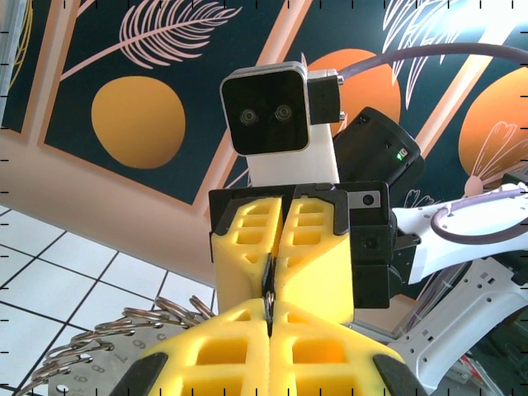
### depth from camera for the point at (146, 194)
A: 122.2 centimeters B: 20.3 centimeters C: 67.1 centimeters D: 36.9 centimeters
C: 67.1 centimeters

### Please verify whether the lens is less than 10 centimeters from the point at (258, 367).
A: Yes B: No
A: Yes

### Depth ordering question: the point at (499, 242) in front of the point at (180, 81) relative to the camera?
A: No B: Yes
B: Yes

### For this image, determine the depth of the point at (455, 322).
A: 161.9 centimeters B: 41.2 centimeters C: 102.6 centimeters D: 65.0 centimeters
B: 41.2 centimeters

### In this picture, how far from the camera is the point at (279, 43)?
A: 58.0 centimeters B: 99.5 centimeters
A: 58.0 centimeters

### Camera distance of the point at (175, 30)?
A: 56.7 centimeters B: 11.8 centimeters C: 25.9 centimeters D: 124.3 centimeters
A: 56.7 centimeters

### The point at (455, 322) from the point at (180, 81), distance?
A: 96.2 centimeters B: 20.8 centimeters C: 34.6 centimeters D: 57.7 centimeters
D: 57.7 centimeters

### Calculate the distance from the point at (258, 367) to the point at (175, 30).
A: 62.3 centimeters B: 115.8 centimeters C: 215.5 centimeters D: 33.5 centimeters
A: 62.3 centimeters

